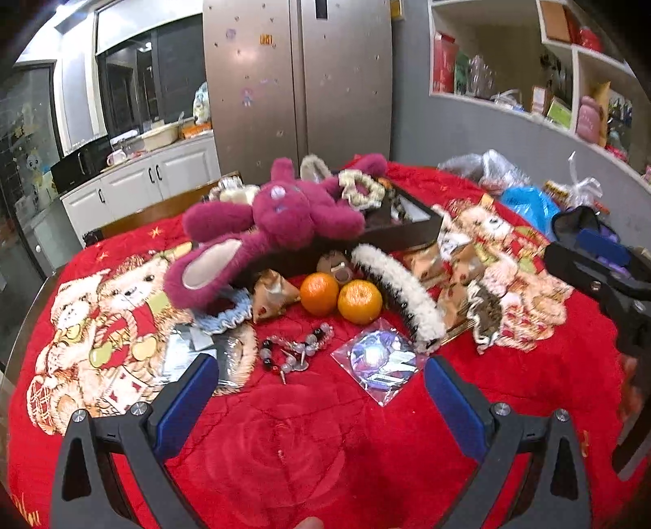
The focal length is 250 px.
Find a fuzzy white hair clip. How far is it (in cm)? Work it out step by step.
Location: (401, 301)
Edges: (389, 302), (419, 280)
Apparent size = sqrt((419 - 389)^2 + (302 - 280)^2) = 37 px
Actual size: about 3.4 cm
Depth = focal length * actual size / apparent size = 250 * 3.4 / 37 = 23.0 cm
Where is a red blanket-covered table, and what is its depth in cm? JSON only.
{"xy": [366, 456], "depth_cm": 13.8}
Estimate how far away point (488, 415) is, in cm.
6.0
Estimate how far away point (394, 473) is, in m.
0.126
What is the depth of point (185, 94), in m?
1.275
